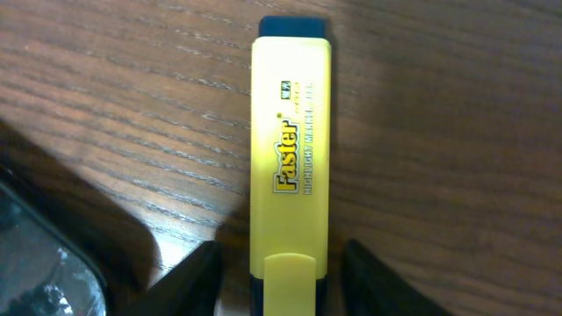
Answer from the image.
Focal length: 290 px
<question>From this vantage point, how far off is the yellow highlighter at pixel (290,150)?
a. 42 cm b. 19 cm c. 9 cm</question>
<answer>c</answer>
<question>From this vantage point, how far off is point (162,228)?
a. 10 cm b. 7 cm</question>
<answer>a</answer>
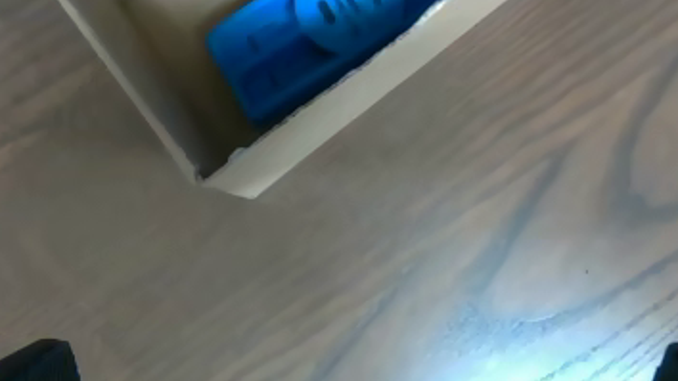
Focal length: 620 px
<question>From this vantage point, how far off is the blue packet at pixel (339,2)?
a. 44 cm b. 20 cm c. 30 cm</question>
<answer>c</answer>
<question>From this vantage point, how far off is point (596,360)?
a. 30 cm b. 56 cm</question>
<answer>a</answer>
